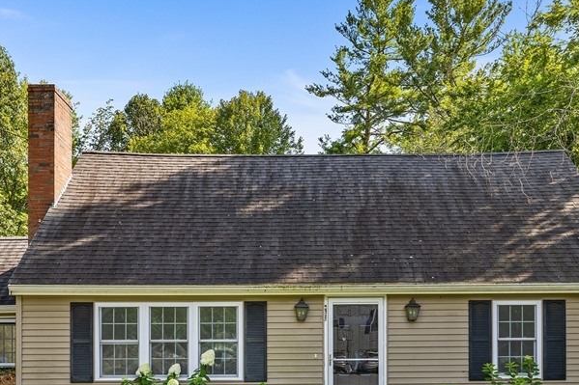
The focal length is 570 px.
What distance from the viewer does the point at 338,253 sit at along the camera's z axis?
9.23m

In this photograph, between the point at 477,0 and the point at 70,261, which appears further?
the point at 477,0

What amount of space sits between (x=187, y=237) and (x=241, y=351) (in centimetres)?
217

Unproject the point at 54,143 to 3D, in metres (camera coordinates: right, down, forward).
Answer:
(-4.15, -0.85, 10.23)

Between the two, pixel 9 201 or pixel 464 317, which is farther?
pixel 9 201

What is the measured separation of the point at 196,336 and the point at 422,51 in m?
21.2

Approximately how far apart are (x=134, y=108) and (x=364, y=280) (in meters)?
32.2

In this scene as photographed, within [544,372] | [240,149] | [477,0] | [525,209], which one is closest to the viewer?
[544,372]

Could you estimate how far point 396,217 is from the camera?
10122 millimetres

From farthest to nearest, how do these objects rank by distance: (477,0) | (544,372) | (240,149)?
(240,149) → (477,0) → (544,372)

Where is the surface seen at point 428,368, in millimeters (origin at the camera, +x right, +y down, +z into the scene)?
(2147, 2713, 8561)

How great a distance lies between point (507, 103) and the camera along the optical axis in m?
16.0

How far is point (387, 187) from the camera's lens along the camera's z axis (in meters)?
11.0

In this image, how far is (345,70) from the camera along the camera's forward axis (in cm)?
2752

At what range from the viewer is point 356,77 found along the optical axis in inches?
1070

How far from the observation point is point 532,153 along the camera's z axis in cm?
1111

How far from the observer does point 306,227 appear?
9.87 m

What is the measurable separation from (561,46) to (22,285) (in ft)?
54.7

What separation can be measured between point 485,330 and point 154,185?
6474 mm

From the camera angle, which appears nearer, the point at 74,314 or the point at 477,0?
the point at 74,314

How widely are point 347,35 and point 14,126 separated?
52.2 feet

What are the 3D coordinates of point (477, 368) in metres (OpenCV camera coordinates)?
(2.89, 2.70, 8.52)

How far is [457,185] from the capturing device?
1103 cm
